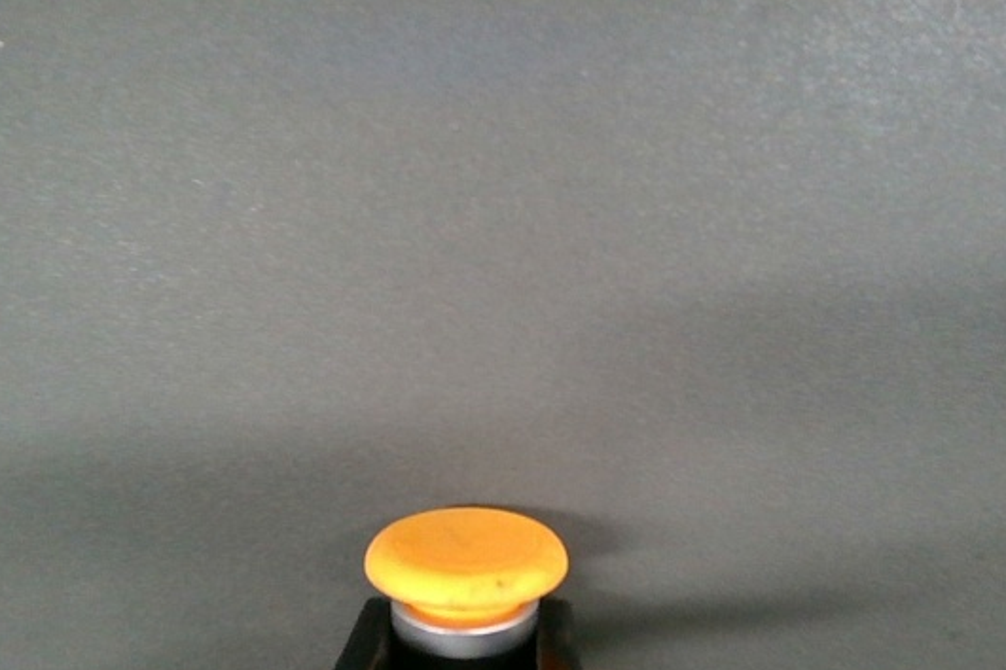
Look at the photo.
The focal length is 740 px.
The orange cap — depth?
[a] 24.3 centimetres
[b] 14.1 centimetres
Answer: b
What is the longest measurement of the orange cap?
[a] 2.0 centimetres
[b] 4.0 centimetres
Answer: b
